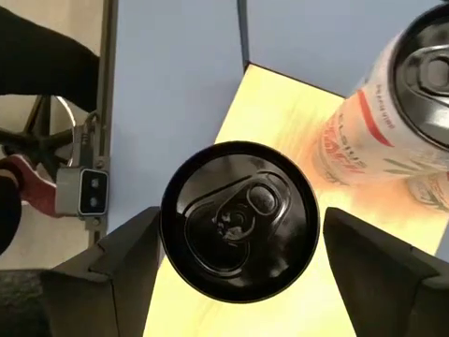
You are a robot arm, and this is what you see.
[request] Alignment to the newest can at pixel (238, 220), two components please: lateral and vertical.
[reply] Left 0.004 metres, up 0.000 metres
